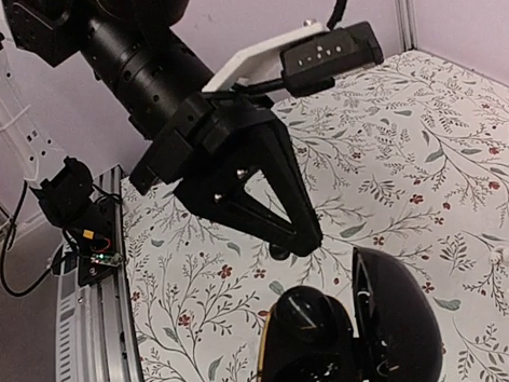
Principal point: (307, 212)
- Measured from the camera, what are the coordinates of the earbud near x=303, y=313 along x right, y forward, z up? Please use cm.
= (-0.1, 8.8, -2.5)
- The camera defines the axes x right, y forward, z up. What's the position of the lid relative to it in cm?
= (2.0, 7.8, -2.3)
